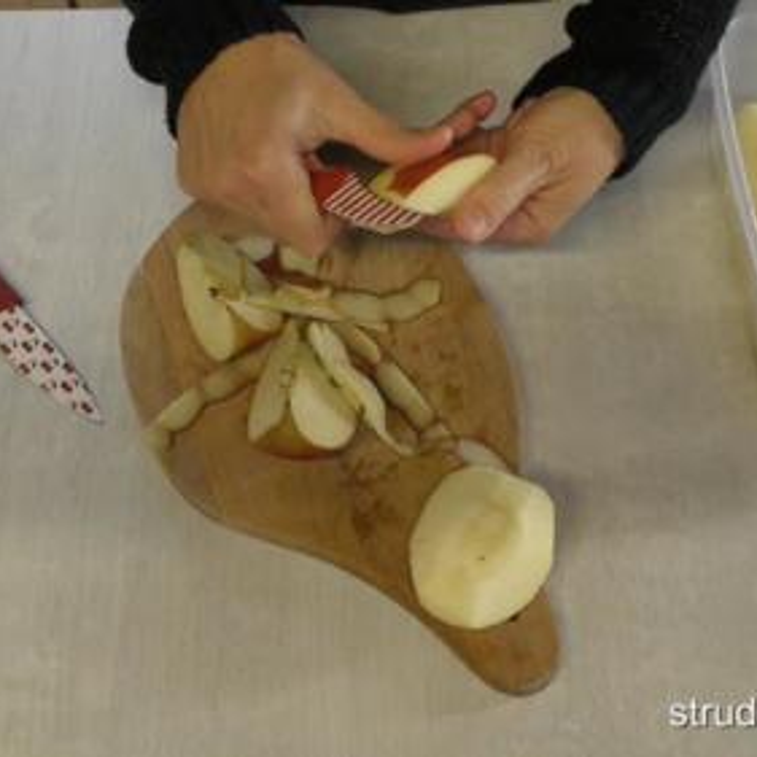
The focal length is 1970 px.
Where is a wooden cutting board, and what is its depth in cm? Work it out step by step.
Position in the image: (365, 475)
Edges: (149, 254), (553, 626)
Apparent span = sqrt((553 - 149)**2 + (626 - 254)**2) = 549 px
Actual span ~ 30.9 cm
Depth = focal length * actual span / apparent span = 1970 * 30.9 / 549 = 110.9 cm
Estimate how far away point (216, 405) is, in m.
1.13
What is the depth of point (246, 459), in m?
1.11
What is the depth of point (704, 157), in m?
1.26
